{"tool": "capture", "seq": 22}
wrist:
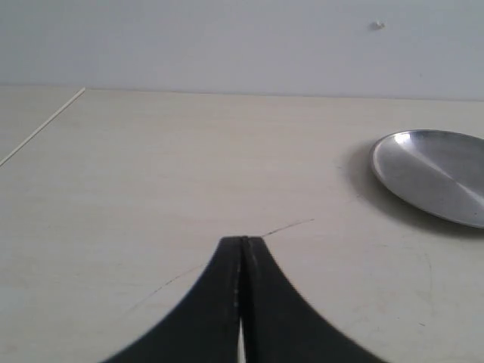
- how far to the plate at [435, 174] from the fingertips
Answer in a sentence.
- The Euclidean distance from the gripper fingertips to the plate at [435, 174] is 42.1cm.
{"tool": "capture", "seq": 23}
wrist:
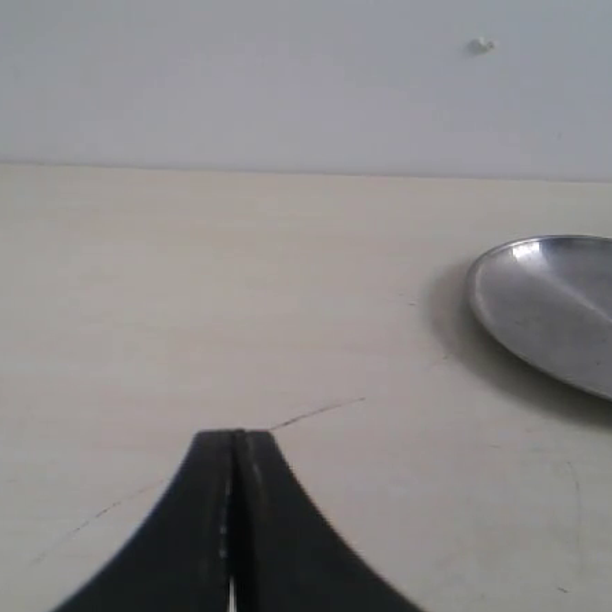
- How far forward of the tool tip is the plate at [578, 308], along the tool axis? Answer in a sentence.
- In the gripper's forward direction, the gap from the tips to the plate at [578, 308] measures 33.9cm.
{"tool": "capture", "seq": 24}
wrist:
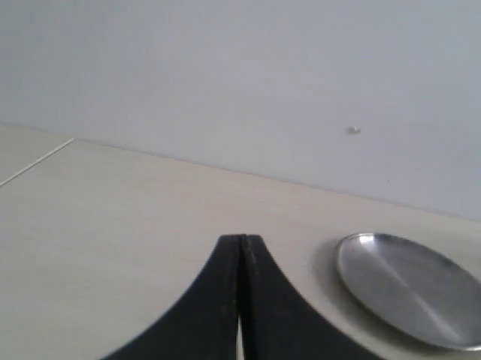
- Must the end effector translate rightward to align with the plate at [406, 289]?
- yep
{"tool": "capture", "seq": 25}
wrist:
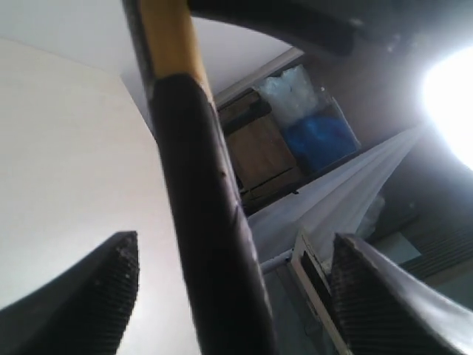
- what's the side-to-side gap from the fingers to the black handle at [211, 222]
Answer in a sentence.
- Lining my fingers up with the black handle at [211, 222] takes a sideways move of 0.8cm left.
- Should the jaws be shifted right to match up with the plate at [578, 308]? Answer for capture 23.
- yep
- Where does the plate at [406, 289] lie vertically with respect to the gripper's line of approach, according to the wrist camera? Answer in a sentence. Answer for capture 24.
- Relative to where the jaws point in the wrist view, the plate at [406, 289] is 24.7cm down.
